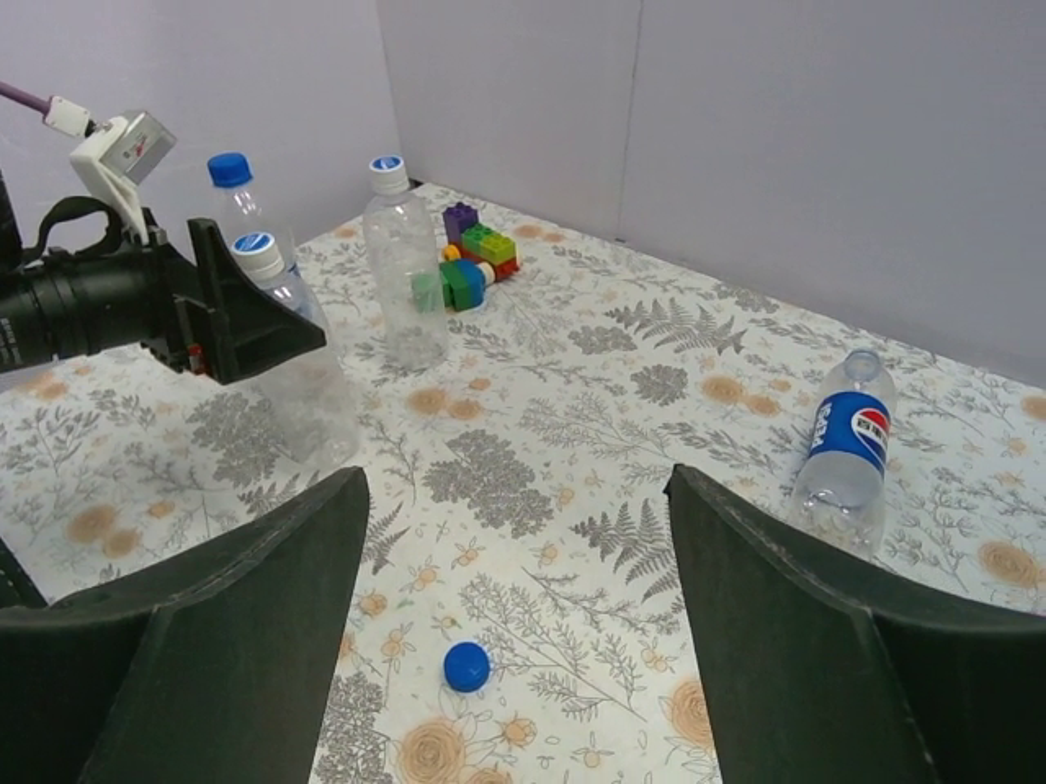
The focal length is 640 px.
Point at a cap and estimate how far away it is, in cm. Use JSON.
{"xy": [466, 665], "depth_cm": 41.7}
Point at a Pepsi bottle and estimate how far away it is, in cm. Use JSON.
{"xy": [837, 505], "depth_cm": 48.8}
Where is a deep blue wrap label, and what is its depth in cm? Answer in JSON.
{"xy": [852, 423], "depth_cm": 49.9}
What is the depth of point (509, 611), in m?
0.46
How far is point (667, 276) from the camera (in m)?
0.78
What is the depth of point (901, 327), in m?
0.68
